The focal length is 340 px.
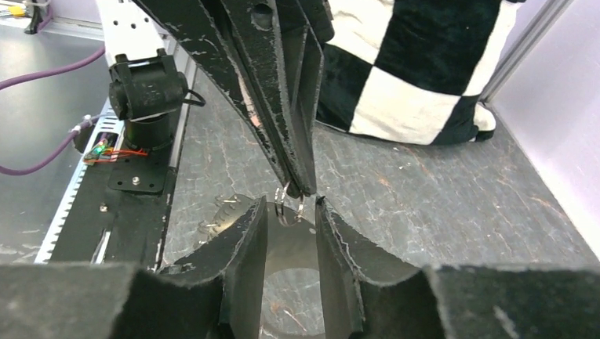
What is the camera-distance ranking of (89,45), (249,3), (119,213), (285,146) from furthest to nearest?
(89,45)
(119,213)
(285,146)
(249,3)

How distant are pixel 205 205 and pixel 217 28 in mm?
370

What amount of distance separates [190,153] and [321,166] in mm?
212

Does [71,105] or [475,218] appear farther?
[475,218]

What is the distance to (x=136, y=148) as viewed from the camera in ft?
1.573

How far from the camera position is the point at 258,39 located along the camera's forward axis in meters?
0.125

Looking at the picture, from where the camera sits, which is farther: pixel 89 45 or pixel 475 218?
pixel 89 45

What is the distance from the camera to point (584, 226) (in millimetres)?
621

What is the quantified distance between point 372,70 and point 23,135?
526mm

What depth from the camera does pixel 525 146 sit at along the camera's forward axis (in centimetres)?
75.9

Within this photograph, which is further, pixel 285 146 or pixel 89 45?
pixel 89 45

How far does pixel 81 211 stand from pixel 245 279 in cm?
42.3

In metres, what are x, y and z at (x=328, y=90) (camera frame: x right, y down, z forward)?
(0.050, -0.140, 0.599)

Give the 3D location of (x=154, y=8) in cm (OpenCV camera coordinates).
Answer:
(-5.1, -5.7, 11.8)

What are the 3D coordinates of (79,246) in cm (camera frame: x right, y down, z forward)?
(-25.4, 8.9, 38.5)

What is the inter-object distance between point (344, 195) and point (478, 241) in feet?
0.740

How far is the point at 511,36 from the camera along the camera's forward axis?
768mm

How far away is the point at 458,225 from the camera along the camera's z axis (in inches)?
21.84

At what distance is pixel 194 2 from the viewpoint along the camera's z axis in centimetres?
11.7

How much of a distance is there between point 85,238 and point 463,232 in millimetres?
539

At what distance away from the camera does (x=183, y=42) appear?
0.127 m

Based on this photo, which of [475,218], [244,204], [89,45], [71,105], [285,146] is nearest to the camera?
[285,146]

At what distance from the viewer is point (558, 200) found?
659 mm
